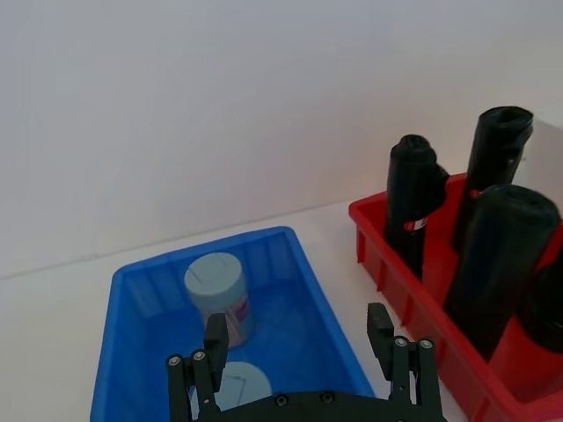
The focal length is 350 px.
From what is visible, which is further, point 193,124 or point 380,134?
point 380,134

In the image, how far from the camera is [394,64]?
0.409 m

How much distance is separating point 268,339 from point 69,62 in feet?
1.054

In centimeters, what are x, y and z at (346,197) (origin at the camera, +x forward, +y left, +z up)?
(50.4, -9.1, 1.2)

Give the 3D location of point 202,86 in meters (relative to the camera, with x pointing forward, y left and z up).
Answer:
(0.367, 0.085, 0.127)

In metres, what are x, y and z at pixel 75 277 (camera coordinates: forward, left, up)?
(0.418, 0.253, -0.087)

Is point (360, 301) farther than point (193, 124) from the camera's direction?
No

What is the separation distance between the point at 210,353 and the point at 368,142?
1.205 ft

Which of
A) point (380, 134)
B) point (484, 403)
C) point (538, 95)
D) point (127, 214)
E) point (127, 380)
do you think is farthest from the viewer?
point (538, 95)

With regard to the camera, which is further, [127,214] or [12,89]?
[127,214]

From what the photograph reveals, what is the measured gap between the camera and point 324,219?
476 mm

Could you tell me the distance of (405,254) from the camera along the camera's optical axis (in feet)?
1.078

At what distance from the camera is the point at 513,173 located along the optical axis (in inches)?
12.31

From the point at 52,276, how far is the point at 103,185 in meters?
0.137

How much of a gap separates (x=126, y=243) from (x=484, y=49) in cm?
51.5

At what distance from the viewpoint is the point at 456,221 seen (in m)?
0.376

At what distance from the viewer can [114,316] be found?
0.273 meters

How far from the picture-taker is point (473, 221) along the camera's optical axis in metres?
0.222

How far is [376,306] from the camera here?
17.6 cm

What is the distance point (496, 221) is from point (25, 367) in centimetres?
41.7

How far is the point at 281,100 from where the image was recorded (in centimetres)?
39.8

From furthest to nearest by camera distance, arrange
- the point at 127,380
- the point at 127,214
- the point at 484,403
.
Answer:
the point at 127,214, the point at 127,380, the point at 484,403

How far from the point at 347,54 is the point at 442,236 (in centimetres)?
24.1
